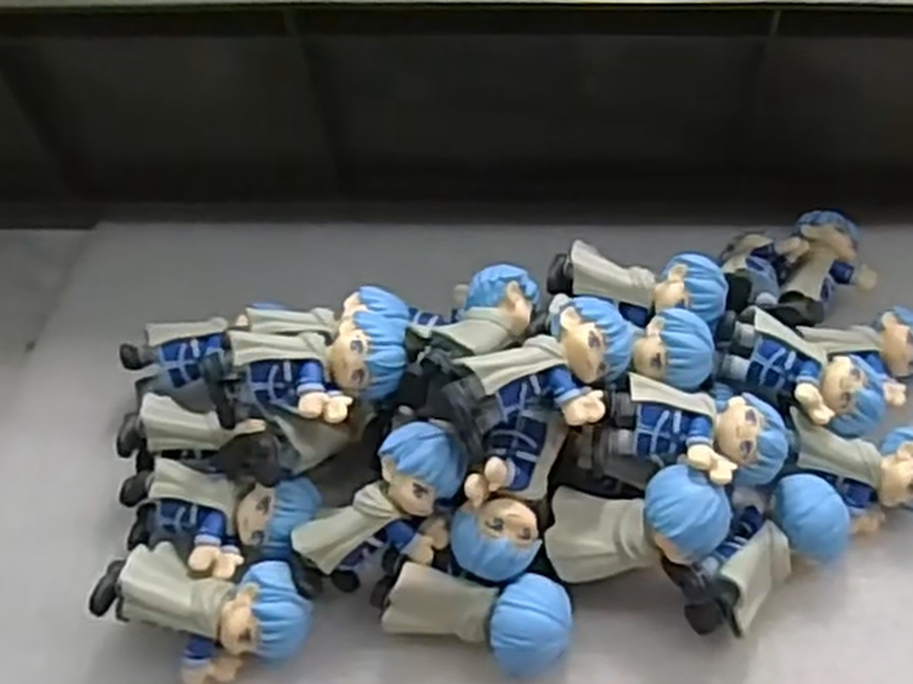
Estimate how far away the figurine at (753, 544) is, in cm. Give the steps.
Edges: (685, 617), (839, 492)
Real size ~ 6.5 cm
Size in the image = sqrt((839 - 685)**2 + (617 - 492)**2) = 198 px
Focal length ~ 940 px
Distance = focal length * real size / size in the image = 940 * 6.5 / 198 = 30.9 cm
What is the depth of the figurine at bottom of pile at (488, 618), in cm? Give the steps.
Edges: (394, 576), (571, 640)
Real size ~ 5.9 cm
Size in the image = sqrt((571 - 394)**2 + (640 - 576)**2) = 188 px
Distance = focal length * real size / size in the image = 940 * 5.9 / 188 = 29.5 cm
